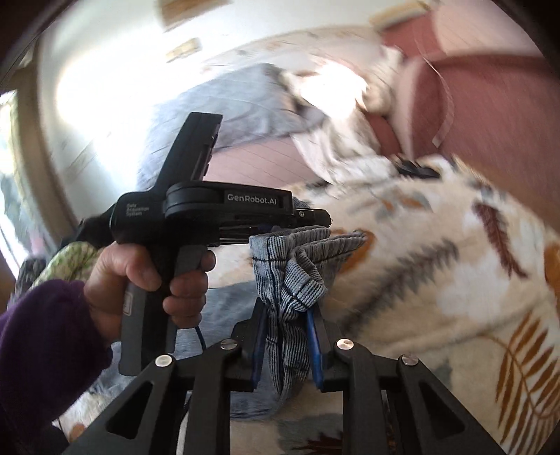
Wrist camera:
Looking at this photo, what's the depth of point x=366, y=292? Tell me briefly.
The scene depth at point x=366, y=292 is 22.3 centimeters.
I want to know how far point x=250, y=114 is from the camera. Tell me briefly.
The range from the camera to point x=250, y=114 is 50.5 centimeters.
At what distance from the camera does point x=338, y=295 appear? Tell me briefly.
By my estimate, point x=338, y=295 is 23.5 centimeters from the camera.
